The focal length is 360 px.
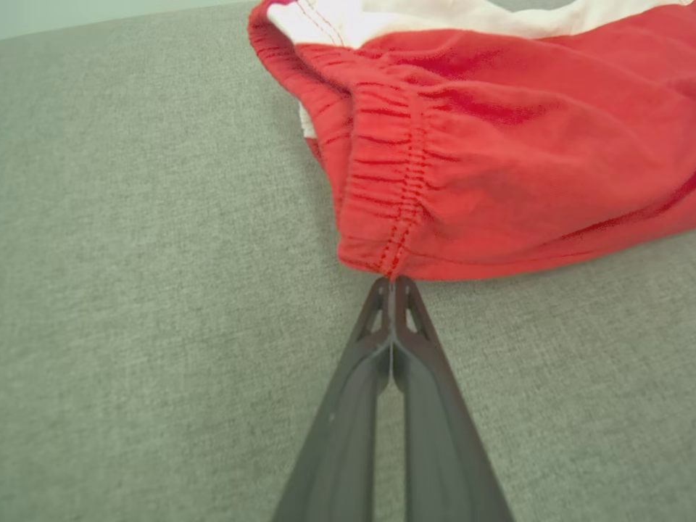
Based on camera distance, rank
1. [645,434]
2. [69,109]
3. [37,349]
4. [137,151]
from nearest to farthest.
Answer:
[645,434], [37,349], [137,151], [69,109]

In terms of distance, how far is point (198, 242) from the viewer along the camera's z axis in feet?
0.458

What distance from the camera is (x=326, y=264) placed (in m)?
0.131

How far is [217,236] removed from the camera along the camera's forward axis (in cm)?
14.0

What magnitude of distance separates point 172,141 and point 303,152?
0.200ft

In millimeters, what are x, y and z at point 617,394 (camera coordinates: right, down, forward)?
(89, 45, 107)

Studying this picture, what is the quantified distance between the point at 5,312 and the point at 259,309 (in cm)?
9.2

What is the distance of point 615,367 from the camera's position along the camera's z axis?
0.111m

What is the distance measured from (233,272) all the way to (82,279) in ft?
0.183

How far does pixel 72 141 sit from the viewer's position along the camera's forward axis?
173 mm

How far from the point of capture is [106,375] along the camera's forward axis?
0.120m

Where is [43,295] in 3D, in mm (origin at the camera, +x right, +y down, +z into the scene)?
(-109, 12, 135)

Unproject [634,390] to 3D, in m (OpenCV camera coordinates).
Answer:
(0.095, 0.044, 0.107)

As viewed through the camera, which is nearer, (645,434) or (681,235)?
(645,434)

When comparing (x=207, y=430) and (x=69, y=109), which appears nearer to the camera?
(x=207, y=430)

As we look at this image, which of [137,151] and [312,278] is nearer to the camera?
[312,278]

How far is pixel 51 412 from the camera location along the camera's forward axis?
0.117 meters

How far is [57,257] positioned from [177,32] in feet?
0.525

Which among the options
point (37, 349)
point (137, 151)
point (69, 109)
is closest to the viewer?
point (37, 349)

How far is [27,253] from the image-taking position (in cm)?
14.4

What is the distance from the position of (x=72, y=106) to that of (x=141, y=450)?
0.569ft

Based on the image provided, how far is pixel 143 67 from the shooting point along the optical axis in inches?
7.88

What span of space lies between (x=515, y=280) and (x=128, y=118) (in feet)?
0.625
